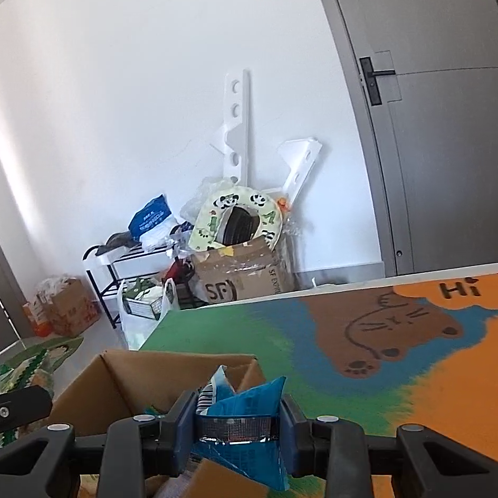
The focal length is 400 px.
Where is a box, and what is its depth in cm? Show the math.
Location: (249, 270)
Edge pixels: (198, 278), (288, 262)
Size in the image = √((288 − 198)² + (278 − 262)²) = 91 px
True size ≈ 42.6 cm
Depth = focal length × true size ÷ size in the image = 400 × 42.6 ÷ 91 = 187.3 cm
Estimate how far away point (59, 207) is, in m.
2.26
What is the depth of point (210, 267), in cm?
179.2
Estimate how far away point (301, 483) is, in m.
0.28
